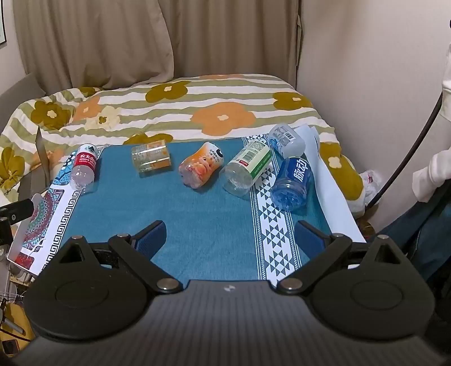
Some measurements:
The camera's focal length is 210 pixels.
the green-label bottle depth (from camera):
15 inches
